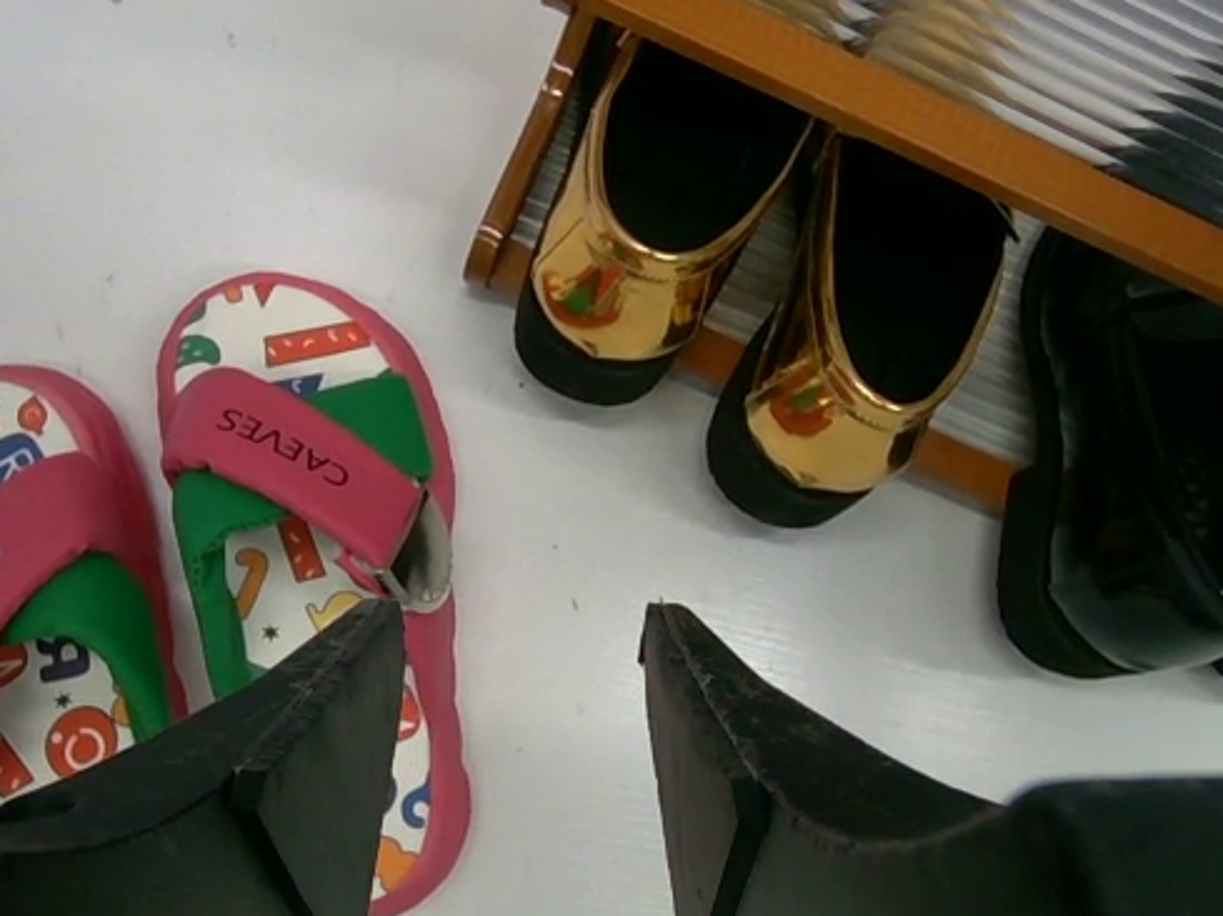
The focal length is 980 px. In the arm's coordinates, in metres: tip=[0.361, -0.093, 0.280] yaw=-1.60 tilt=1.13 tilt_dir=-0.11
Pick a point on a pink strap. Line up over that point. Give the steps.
Pink strap: pixel (238, 424)
Where the gripper would land: (442, 698)
Offset right in the picture ≈ -0.073 m
Offset up in the picture ≈ 0.087 m
Picture right, in the arm's axes = (cos(yaw), sin(yaw)) = (cos(-1.60), sin(-1.60)) = (-0.029, -1.000)
Picture up, in the arm's axes = (-sin(yaw), cos(yaw)) = (1.000, -0.029)
Move = offset right · picture right + offset up · picture up = -0.073 · (-0.029, -1.000) + 0.087 · (1.000, -0.029) = (0.089, 0.070) m
Target = tip + move = (0.361, -0.093) + (0.089, 0.070) = (0.450, -0.023) m
Length of the move = √(0.089² + 0.070²) = 0.113 m
Already lined up (within 0.02 m)? 0.113 ≥ 0.02, so no
